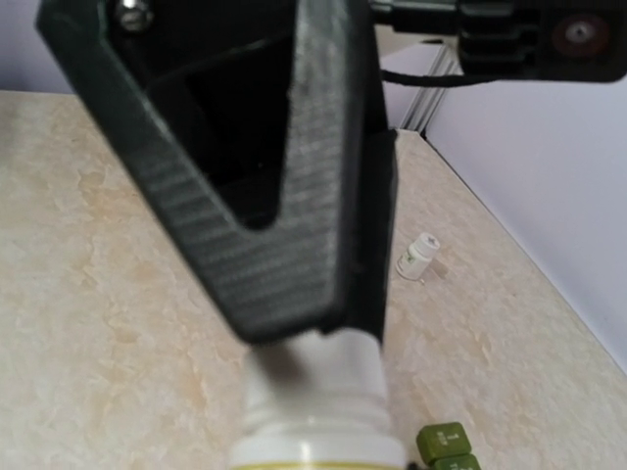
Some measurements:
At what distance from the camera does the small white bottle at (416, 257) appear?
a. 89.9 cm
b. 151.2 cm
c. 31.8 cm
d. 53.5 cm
d
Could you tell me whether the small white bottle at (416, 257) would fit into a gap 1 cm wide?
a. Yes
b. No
b
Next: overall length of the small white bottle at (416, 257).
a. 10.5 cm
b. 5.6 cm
b
